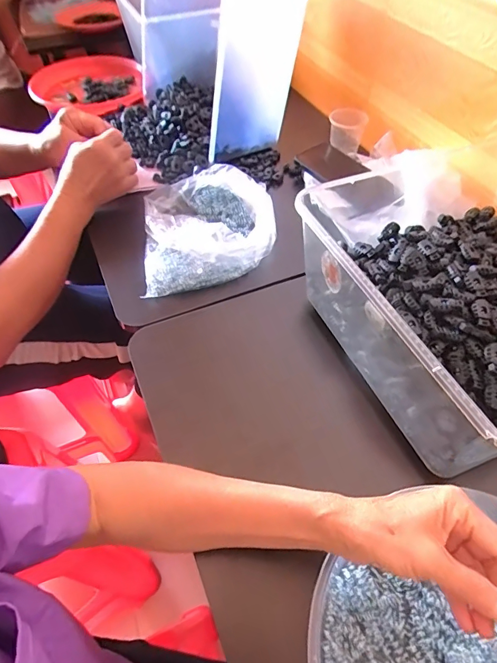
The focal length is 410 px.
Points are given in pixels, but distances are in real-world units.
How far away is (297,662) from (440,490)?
0.197 meters

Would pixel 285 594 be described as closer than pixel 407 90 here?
Yes

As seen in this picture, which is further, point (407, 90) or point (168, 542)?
point (407, 90)

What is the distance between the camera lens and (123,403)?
42.63 inches

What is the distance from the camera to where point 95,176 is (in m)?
0.585

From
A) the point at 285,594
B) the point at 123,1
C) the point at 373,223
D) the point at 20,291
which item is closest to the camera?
the point at 285,594

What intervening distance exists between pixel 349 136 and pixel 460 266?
14.72 inches

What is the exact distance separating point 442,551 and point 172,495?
0.189 m

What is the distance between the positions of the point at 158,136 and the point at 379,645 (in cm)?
75.7

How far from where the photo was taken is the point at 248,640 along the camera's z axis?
0.356m

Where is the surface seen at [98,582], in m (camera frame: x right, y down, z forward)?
(-0.281, 0.469, 0.775)

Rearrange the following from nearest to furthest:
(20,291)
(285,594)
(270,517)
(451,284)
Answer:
(270,517)
(285,594)
(451,284)
(20,291)

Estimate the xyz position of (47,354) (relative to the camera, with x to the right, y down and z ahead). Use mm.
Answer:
(-341, 40, 704)

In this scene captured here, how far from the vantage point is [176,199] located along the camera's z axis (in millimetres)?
633

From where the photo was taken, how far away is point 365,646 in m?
0.304

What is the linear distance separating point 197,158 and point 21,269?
1.085ft

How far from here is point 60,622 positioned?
31.3cm

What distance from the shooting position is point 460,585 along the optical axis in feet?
0.831

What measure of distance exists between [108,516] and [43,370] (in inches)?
19.07

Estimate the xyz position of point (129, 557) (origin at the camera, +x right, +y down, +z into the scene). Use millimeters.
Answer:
(-250, 475, 871)

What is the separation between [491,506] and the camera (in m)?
0.354

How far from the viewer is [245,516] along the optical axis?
306mm
